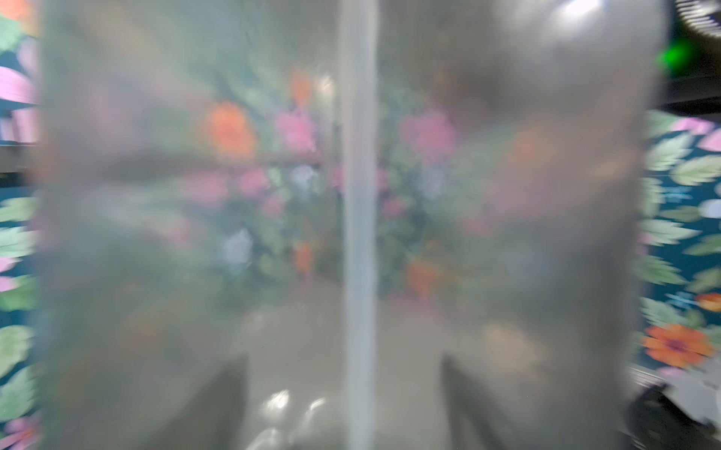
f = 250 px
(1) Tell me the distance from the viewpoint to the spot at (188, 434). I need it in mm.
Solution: 61
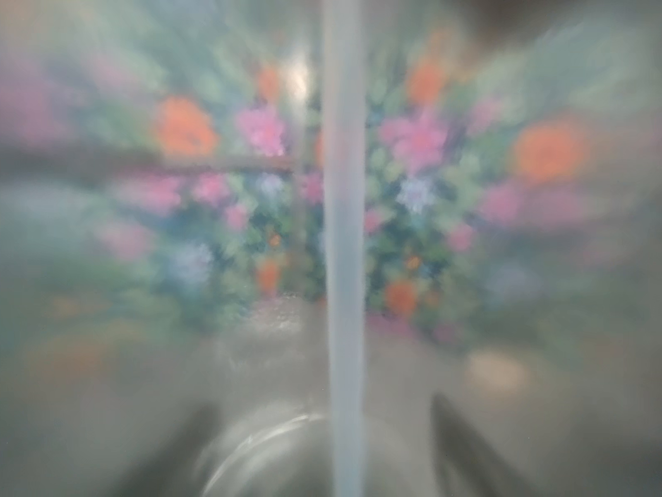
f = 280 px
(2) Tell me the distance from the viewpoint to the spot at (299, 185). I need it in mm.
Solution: 823
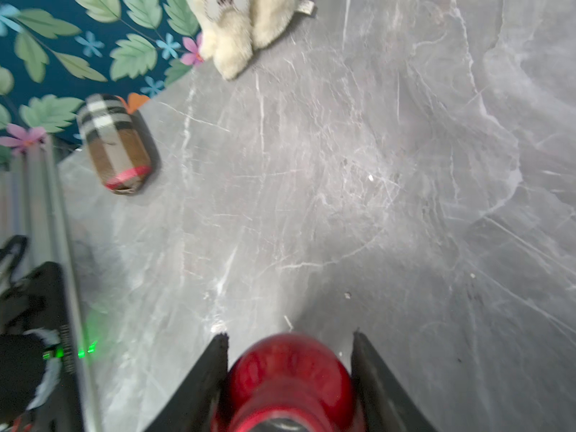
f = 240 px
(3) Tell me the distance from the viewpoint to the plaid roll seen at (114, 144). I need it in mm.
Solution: 271
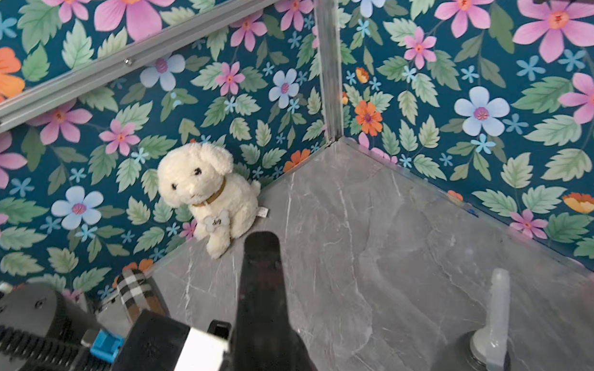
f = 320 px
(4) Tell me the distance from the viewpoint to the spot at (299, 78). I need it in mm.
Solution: 787
